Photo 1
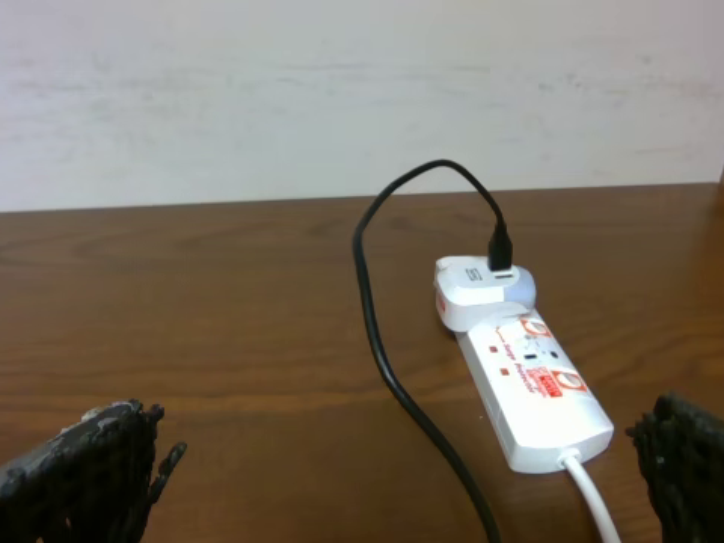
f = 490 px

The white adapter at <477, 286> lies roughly 275 millimetres from the fingertips.
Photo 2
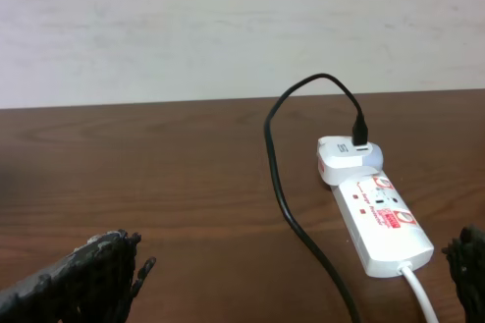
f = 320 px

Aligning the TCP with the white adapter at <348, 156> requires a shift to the right.
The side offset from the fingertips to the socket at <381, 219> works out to 86 millimetres to the right.
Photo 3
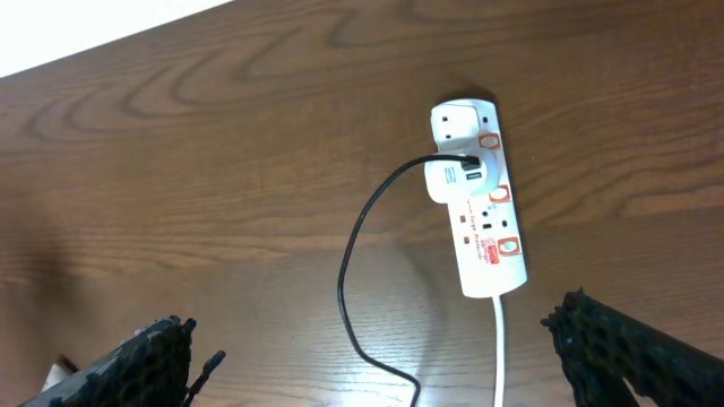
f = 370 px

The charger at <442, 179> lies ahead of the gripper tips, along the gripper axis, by 265 millimetres.
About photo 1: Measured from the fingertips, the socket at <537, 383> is 224 millimetres away.
